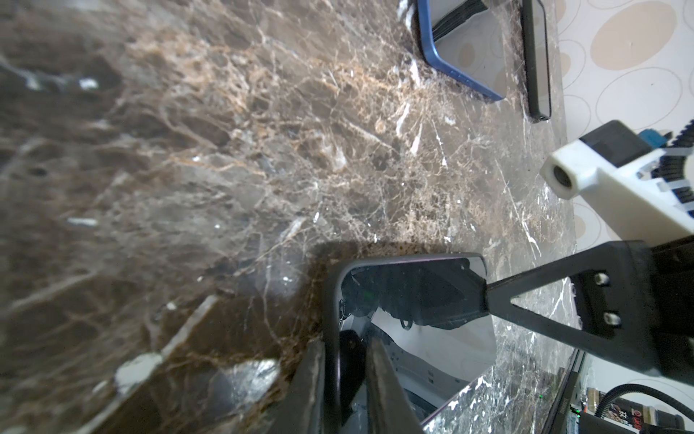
Query: In a camera coordinate system whose z axis points into the scene, would the blue-rimmed phone @ [461, 49] sit at a higher z than the black phone @ [536, 56]?
Result: No
Query: If you had to point to where the black phone @ [536, 56] isn't, would you point right or left of centre?
Result: Left
Query: Would a camera move just long enough to touch the black phone @ [536, 56] be too short to touch the blue-rimmed phone @ [461, 49]?
Result: No
Query: Which side border of the image, right or left, has more space between it and the black phone @ [536, 56]?
Result: Left
Query: Should someone push the blue-rimmed phone @ [461, 49] leftward, as the camera sees it, to bring it within the gripper's reach?
Result: Yes
